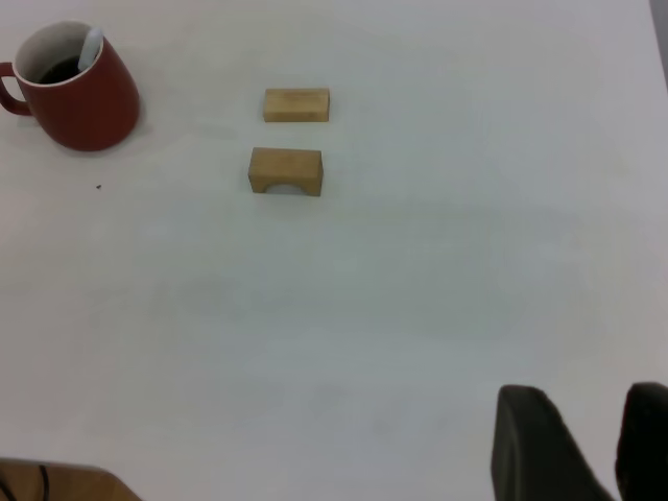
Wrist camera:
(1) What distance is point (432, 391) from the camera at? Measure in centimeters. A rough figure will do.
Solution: Approximately 47 cm
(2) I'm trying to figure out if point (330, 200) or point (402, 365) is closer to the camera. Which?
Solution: Point (402, 365)
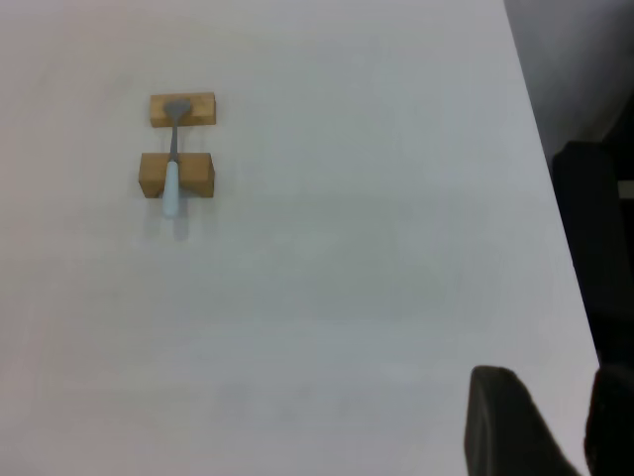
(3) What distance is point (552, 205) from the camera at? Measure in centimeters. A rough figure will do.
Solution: Approximately 54 cm
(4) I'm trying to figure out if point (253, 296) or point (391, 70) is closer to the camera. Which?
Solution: Point (253, 296)
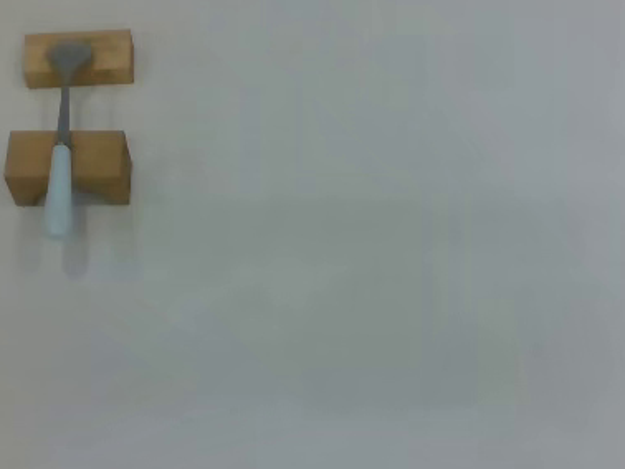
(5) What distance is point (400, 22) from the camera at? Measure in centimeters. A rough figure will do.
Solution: Approximately 62 cm
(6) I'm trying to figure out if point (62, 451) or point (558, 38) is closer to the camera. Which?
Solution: Point (62, 451)
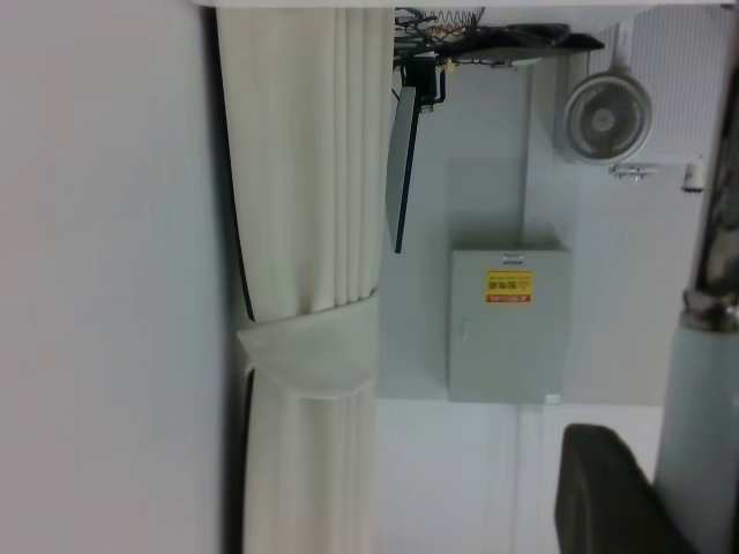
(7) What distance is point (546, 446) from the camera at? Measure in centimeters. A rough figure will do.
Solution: Approximately 308 cm
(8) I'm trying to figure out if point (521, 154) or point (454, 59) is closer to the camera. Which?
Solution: Point (454, 59)
